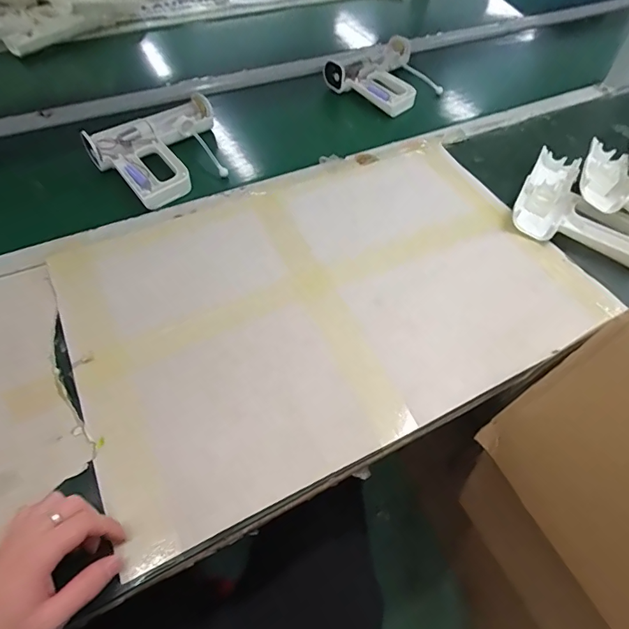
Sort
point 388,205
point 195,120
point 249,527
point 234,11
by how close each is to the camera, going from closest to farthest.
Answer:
point 249,527 < point 388,205 < point 195,120 < point 234,11

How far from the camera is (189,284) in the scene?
21.83 inches

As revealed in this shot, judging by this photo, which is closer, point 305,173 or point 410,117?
point 305,173

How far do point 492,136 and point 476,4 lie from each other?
3.545 ft

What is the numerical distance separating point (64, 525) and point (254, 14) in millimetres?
1512

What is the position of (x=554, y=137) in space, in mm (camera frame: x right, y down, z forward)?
(445, -329, 814)

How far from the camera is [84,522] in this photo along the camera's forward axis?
0.35 meters

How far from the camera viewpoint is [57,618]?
326mm

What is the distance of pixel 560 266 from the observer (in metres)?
0.60

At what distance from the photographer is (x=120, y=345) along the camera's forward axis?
50.9 centimetres

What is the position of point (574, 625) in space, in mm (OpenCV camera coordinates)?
(365, 437, 616)

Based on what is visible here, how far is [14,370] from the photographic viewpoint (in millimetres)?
485

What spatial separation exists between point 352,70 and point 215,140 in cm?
33.5

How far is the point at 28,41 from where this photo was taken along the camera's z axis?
3.142 ft

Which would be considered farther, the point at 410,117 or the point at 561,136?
the point at 410,117

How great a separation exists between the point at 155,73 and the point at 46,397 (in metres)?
1.15

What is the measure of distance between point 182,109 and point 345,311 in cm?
51.7

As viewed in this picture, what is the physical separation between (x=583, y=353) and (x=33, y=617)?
477mm

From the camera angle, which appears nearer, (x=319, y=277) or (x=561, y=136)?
(x=319, y=277)

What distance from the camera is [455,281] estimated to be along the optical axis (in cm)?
59.7

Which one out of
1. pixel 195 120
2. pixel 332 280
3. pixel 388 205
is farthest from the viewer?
pixel 195 120

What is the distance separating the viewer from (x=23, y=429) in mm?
445

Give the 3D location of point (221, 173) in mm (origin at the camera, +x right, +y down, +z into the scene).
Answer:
(-153, -230, 718)
